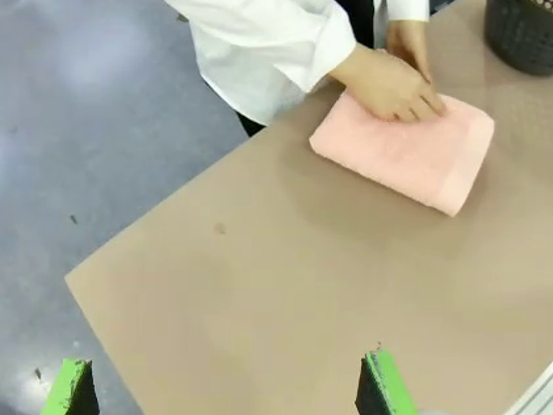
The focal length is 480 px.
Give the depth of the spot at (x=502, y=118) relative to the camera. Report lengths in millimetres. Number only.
788
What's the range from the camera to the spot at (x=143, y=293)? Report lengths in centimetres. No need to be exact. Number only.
71
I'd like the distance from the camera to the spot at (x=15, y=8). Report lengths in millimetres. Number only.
2373
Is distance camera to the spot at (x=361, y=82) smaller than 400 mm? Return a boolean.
False
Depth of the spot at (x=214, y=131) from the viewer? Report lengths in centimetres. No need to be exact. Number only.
187
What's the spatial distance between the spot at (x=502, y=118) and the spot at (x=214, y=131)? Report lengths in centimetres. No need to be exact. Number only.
127
